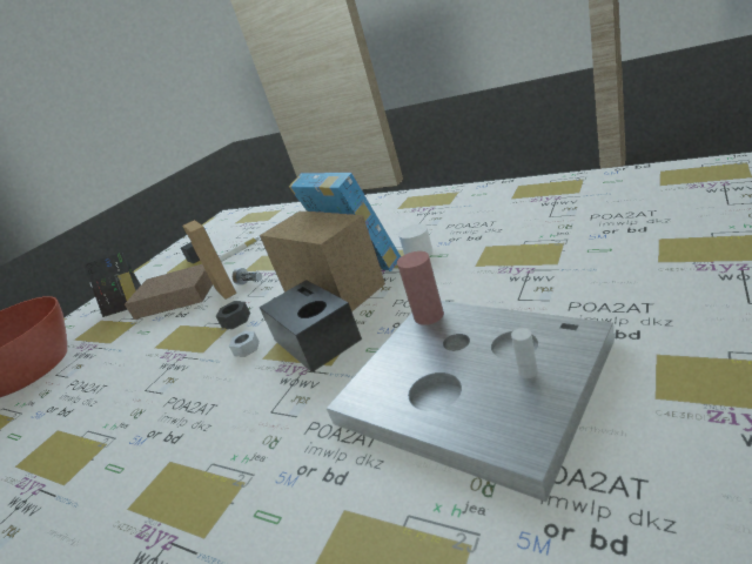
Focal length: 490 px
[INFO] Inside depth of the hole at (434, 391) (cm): 1.0
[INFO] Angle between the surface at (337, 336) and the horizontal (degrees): 90
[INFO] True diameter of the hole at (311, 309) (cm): 2.9
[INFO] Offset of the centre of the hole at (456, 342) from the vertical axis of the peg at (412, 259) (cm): 5.0
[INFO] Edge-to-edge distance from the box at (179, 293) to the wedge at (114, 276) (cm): 0.8
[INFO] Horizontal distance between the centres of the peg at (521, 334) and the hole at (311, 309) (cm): 20.3
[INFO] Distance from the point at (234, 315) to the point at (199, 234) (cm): 11.6
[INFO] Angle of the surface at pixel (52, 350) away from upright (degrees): 23
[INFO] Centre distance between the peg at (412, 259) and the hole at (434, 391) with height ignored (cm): 9.8
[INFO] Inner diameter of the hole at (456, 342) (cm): 2.2
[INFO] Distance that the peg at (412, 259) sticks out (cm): 5.9
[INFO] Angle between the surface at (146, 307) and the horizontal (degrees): 90
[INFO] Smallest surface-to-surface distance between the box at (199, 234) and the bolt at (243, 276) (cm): 0.5
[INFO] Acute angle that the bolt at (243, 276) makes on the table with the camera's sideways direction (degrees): 29
